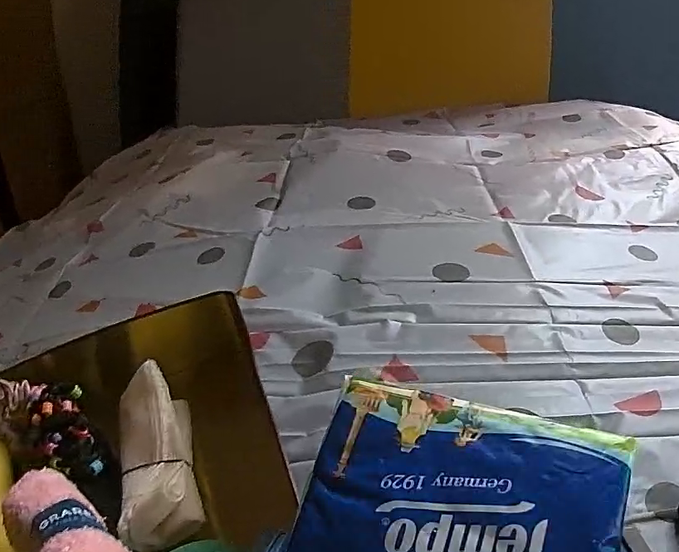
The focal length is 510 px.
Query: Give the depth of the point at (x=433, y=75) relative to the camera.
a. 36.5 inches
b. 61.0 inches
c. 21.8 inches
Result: a. 36.5 inches
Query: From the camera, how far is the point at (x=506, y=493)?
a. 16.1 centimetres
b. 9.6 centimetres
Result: b. 9.6 centimetres
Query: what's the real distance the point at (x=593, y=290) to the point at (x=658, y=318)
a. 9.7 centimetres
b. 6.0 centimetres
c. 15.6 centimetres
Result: b. 6.0 centimetres
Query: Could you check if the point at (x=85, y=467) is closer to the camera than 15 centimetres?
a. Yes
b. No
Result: b. No
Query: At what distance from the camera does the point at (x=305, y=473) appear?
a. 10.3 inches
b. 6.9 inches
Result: a. 10.3 inches
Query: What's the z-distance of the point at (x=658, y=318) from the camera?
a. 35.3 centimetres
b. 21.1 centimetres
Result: a. 35.3 centimetres
